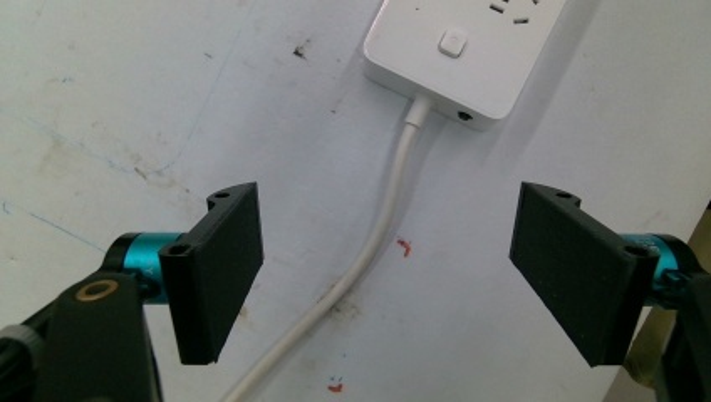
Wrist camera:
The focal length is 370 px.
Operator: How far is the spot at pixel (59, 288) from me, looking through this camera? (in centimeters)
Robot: Approximately 23.5 cm
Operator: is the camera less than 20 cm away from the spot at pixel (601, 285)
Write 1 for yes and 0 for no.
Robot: 1
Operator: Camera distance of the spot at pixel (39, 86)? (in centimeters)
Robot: Approximately 23.6 cm
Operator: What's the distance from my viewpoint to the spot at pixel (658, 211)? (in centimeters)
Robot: Approximately 21.3 cm
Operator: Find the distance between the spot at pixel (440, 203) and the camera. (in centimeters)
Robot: Approximately 22.0 cm
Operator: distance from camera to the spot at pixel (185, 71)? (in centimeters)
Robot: Approximately 23.0 cm
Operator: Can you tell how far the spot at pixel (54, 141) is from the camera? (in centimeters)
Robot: Approximately 23.5 cm
